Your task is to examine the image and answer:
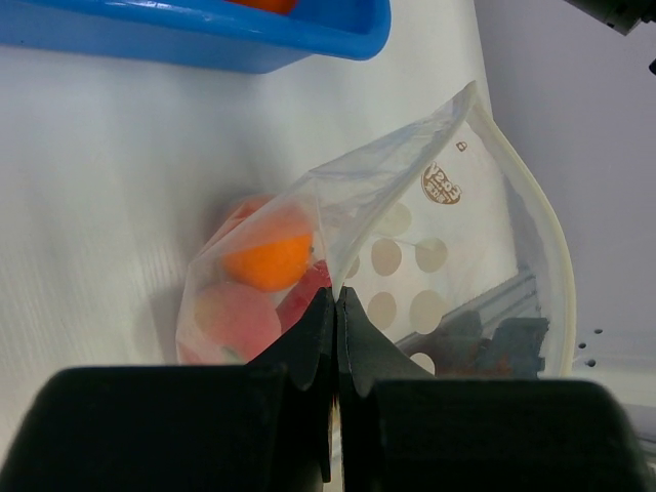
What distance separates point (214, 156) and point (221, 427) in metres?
0.33

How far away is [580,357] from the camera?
2.104 feet

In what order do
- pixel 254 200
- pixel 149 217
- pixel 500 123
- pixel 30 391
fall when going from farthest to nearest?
pixel 500 123 > pixel 254 200 > pixel 149 217 > pixel 30 391

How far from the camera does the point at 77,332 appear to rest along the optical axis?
26.5cm

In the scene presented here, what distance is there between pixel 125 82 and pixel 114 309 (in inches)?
6.55

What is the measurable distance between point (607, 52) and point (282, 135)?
0.50 metres

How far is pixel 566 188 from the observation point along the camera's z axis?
2.081 feet

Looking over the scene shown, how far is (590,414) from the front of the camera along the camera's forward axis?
32mm

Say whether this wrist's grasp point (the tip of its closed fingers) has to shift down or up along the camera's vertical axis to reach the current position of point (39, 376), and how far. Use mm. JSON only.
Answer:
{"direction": "down", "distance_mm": 63}

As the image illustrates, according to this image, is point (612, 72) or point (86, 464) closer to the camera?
point (86, 464)

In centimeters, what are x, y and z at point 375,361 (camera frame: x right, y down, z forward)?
(0.9, 2.3, 8.1)

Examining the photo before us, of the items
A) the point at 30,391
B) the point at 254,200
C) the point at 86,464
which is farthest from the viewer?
the point at 254,200

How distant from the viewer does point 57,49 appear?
26.2 cm

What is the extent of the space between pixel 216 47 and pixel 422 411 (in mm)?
302

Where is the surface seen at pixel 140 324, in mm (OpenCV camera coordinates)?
(-141, 57, 291)

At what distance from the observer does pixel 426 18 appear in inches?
21.80

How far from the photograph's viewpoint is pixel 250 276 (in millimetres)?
208

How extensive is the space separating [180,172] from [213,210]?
1.55 inches

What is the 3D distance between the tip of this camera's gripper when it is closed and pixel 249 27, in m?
0.17

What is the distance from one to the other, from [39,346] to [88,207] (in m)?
0.10

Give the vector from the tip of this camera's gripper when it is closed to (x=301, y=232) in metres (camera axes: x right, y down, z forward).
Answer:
(-0.017, -0.027, 0.057)

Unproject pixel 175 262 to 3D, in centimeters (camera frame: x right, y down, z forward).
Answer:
(-12.2, 1.3, 31.0)

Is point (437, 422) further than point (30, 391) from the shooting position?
No

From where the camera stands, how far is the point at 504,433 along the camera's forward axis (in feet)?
0.10

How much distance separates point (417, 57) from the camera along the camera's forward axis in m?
0.53

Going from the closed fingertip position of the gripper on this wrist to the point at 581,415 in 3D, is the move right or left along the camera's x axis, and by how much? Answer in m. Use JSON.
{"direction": "right", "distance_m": 0.019}

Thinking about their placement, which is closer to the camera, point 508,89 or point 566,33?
point 566,33
